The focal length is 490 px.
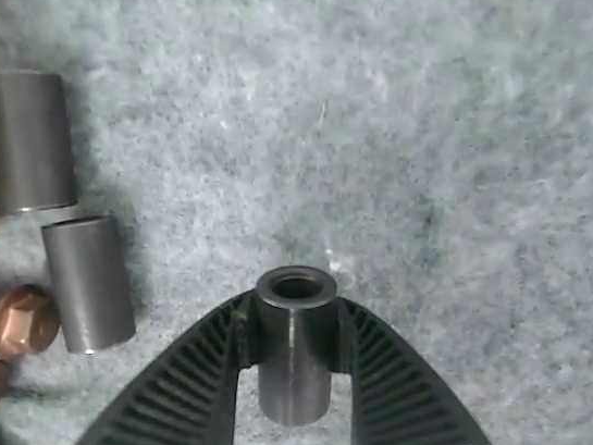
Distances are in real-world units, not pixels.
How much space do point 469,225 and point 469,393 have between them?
4.7 cm

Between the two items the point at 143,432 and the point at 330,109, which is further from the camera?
the point at 330,109

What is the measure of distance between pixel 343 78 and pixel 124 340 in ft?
0.29

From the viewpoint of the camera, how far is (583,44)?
119mm

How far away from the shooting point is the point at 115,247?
13.4 cm

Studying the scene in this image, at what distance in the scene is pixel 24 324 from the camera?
0.437ft

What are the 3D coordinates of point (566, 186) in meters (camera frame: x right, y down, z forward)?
(0.069, -0.009, 0.124)

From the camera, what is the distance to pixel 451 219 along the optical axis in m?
0.13

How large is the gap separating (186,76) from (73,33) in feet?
0.10

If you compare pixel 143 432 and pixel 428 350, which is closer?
pixel 143 432

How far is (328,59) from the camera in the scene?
0.13m

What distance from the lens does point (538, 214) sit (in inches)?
4.96

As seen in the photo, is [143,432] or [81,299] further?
[81,299]

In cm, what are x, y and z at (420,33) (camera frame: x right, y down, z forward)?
(3.1, -4.7, 12.3)

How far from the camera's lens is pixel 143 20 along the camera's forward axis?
0.427 feet

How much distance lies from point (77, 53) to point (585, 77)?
0.13 metres

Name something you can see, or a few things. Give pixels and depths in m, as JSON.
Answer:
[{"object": "grey carpet", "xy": [480, 133], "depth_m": 0.125}]

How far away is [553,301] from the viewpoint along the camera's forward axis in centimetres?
12.9
